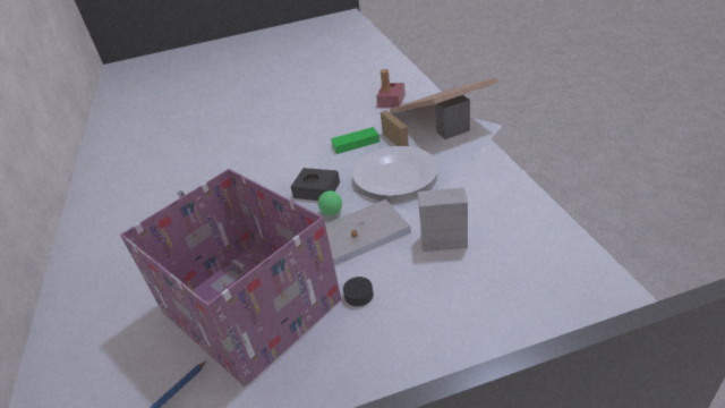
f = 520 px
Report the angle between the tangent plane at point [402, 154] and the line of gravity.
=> 66°
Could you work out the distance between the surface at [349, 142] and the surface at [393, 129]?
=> 3.7 in
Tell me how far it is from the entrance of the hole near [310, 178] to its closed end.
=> 0.4 in
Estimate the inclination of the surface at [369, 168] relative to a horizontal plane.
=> 23°
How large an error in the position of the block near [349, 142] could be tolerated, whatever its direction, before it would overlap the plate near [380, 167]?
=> 2.1 in
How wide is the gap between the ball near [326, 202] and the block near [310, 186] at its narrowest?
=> 0.4 in
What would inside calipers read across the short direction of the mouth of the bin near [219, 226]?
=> 6.9 in
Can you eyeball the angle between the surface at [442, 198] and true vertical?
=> 88°
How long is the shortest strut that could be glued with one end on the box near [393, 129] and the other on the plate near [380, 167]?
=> 0.3 in
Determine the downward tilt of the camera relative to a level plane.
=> 38°
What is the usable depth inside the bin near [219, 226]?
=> 6.1 in
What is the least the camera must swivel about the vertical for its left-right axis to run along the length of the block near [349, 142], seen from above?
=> 18°
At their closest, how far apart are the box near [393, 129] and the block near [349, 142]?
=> 0.6 in
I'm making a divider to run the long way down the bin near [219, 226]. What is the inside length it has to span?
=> 7.9 in
